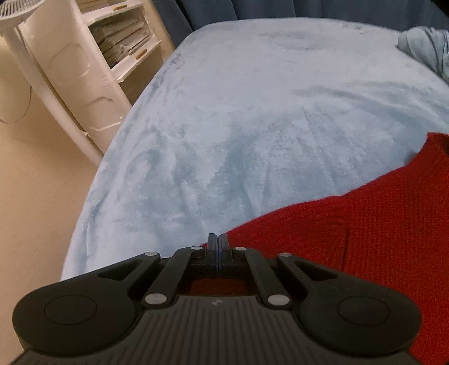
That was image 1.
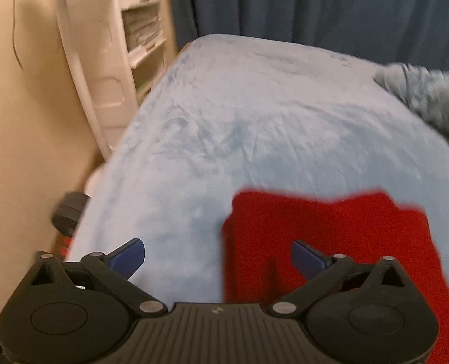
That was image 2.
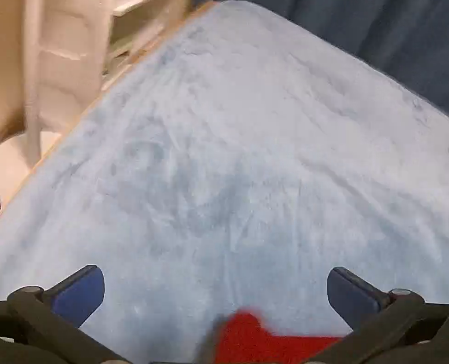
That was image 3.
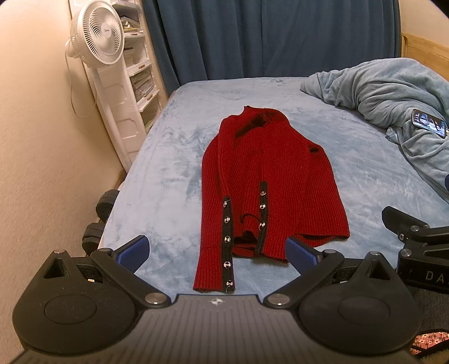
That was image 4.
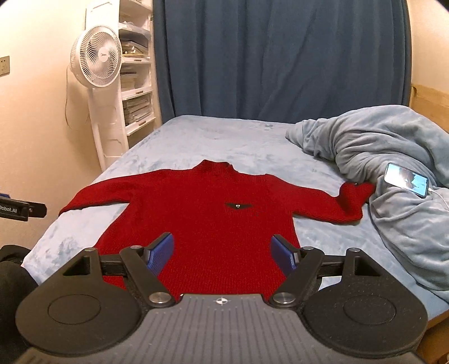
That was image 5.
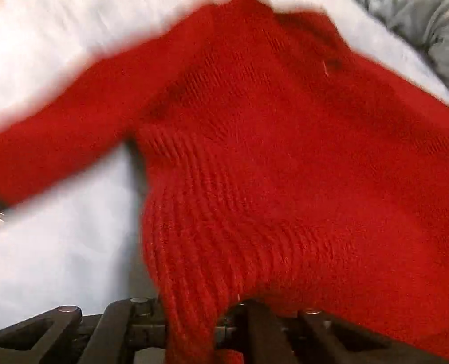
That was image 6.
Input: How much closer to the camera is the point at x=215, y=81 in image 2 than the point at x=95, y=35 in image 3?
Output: 144 millimeters
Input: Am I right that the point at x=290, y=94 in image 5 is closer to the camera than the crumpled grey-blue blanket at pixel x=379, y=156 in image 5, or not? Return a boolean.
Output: false
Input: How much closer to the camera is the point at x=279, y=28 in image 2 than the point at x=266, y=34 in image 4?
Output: 245 millimeters
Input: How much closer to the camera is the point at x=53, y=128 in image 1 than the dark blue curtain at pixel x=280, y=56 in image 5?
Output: 677 millimeters
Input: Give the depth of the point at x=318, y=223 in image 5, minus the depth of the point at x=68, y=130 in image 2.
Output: -163 millimeters
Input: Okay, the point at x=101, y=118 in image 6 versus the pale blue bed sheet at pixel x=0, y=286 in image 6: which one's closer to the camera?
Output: the pale blue bed sheet at pixel x=0, y=286 in image 6
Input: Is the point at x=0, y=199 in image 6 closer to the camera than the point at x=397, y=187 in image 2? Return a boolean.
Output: true
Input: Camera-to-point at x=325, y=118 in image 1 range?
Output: 246 millimeters
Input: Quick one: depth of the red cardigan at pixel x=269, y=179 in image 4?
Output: 487 millimeters
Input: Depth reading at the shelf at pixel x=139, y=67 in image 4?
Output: 1103 millimeters
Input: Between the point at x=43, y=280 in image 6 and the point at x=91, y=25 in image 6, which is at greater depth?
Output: the point at x=91, y=25 in image 6
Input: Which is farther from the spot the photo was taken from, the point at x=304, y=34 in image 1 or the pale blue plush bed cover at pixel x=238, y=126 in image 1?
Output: the point at x=304, y=34 in image 1
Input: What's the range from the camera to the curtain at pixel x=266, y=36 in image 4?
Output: 1181 millimeters
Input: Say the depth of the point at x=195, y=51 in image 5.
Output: 1260 millimeters
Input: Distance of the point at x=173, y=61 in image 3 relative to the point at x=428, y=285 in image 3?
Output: 597 millimeters
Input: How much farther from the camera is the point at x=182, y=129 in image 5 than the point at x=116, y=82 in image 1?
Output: 736 millimeters
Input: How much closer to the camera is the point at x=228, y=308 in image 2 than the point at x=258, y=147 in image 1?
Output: 178 millimeters
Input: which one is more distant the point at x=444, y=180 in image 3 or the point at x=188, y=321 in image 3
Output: the point at x=444, y=180 in image 3
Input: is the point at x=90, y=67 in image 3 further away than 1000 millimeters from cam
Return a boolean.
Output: false
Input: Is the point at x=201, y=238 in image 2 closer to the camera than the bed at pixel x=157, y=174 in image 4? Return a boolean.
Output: true
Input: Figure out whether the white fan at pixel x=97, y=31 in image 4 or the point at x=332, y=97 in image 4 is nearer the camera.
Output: the white fan at pixel x=97, y=31 in image 4
